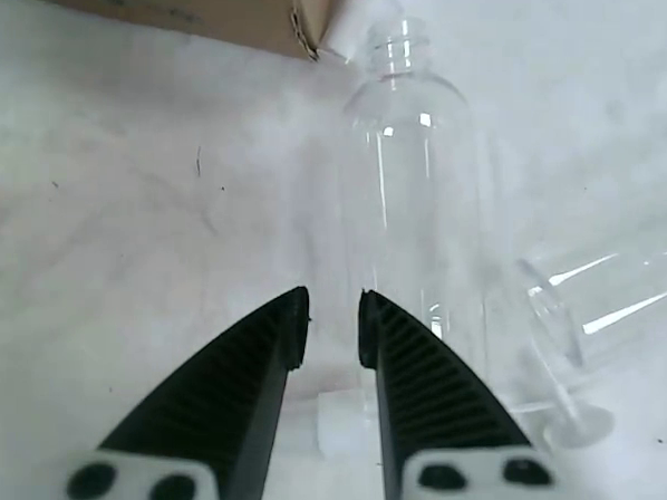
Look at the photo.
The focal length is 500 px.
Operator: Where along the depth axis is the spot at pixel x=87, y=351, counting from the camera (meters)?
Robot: 0.192 meters
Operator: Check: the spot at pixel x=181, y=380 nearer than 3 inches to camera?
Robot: No
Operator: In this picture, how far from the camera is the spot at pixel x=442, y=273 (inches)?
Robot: 7.2 inches
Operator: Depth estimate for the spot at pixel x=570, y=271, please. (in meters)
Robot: 0.179 meters
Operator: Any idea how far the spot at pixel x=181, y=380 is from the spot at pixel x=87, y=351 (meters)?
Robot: 0.110 meters
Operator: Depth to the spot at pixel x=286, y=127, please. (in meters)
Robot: 0.190 meters
